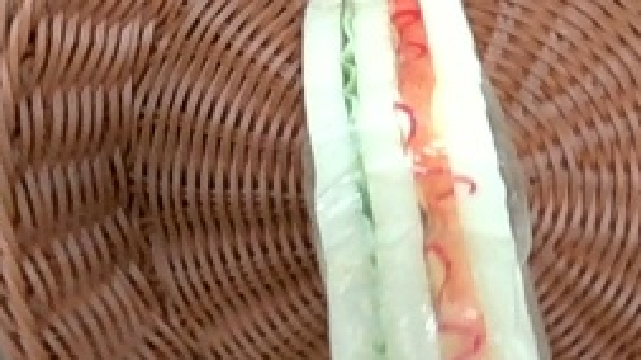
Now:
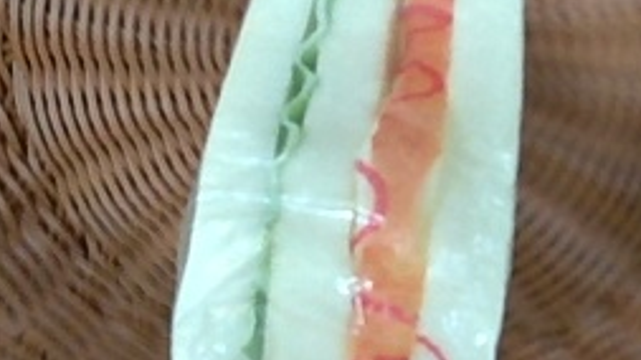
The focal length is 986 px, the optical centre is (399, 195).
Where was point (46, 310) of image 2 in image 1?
out of view
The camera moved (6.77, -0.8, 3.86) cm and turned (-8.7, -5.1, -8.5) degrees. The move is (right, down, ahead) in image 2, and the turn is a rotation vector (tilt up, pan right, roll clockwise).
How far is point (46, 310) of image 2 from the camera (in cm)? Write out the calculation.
In image 1: out of view, so can't triangulate
Depth by eye ≈ 30.7 cm
